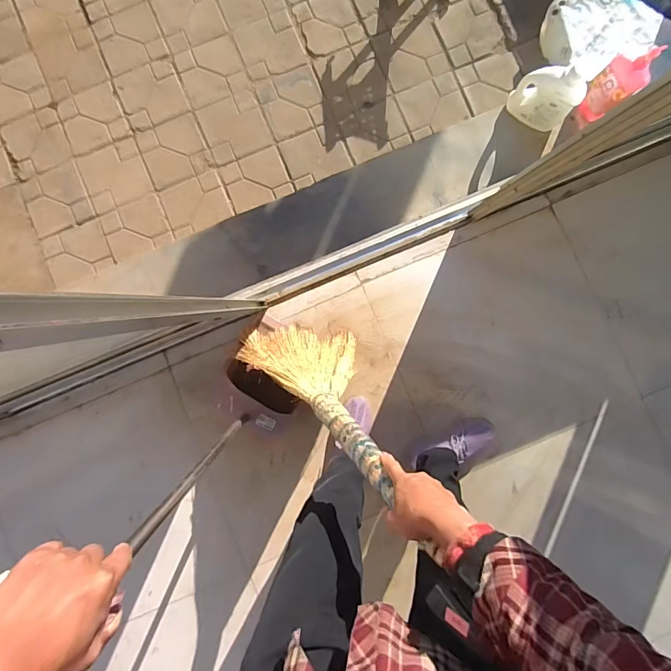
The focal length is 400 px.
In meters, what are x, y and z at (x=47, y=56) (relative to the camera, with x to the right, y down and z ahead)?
(-1.178, -1.144, 1.479)

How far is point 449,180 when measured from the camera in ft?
4.399

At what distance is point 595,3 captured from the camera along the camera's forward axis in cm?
133.4

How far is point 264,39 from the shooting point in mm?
1456

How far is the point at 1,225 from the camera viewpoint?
1.524m

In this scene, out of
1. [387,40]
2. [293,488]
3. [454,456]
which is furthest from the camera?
[387,40]

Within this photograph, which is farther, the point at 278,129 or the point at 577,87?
the point at 278,129

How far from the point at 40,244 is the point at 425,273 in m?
1.473

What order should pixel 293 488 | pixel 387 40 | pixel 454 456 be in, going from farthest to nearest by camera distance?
pixel 387 40 → pixel 293 488 → pixel 454 456

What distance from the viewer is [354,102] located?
4.790 ft

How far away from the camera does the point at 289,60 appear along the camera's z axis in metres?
1.462

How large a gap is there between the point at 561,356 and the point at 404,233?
1.914 feet

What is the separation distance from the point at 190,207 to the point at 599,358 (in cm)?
147.1

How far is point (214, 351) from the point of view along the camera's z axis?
1.166 meters

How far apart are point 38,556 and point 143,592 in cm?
111.3

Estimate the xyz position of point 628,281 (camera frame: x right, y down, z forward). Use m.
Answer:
(0.876, -0.170, 1.192)

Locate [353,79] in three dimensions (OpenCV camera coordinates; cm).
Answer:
(7.2, -102.0, 146.2)

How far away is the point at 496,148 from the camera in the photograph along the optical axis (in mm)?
1389

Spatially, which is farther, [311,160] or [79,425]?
[311,160]

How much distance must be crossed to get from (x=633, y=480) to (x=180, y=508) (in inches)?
51.29

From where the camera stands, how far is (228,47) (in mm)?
1452

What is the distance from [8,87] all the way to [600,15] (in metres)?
2.326

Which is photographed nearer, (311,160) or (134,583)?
(134,583)
